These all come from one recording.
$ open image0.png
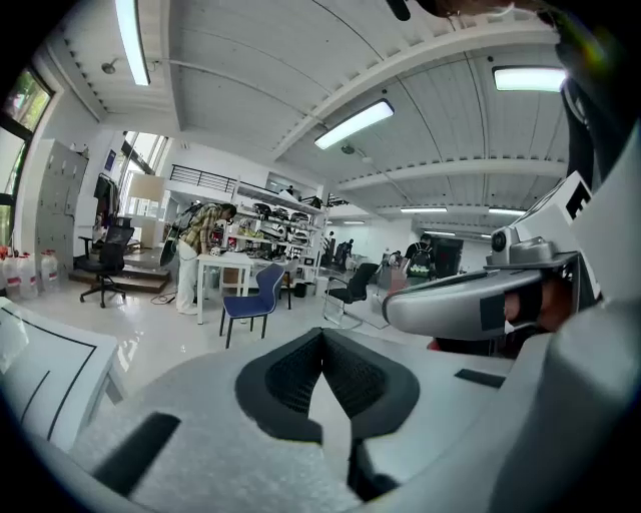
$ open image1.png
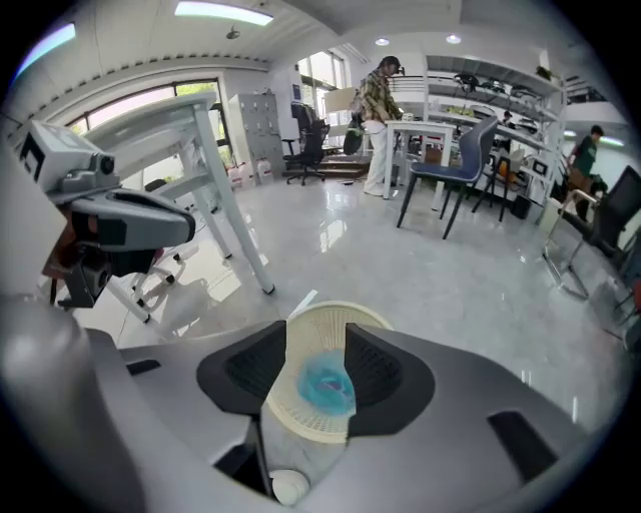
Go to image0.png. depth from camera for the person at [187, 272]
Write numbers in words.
One hundred forty-two centimetres

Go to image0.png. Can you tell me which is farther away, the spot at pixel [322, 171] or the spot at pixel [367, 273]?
The spot at pixel [322, 171]

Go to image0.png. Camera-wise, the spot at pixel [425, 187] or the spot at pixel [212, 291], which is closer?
The spot at pixel [212, 291]

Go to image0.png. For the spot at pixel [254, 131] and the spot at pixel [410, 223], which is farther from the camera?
The spot at pixel [410, 223]

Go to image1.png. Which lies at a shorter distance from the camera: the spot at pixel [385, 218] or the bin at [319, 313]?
The bin at [319, 313]

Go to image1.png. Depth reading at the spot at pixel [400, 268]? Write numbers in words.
Seventy-four centimetres

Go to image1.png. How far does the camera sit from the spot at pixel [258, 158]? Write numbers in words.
Two hundred seventy-four centimetres

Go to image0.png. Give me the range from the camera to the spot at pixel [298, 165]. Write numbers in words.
Three hundred twenty-nine centimetres

